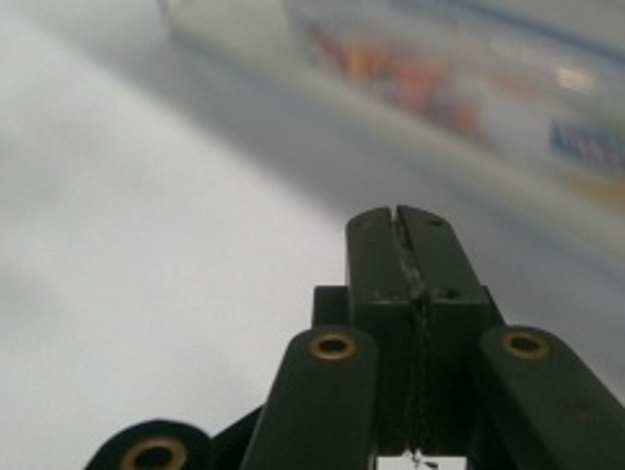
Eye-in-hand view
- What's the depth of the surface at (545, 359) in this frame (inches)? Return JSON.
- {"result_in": 2.7}
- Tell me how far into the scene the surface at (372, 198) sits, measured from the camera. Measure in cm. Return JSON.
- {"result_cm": 24.6}
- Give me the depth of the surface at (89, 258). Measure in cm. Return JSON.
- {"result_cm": 25.3}
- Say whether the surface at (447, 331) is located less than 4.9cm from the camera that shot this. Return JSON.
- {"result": false}
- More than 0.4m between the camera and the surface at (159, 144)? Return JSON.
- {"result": false}
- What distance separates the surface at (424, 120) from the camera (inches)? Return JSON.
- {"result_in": 10.0}
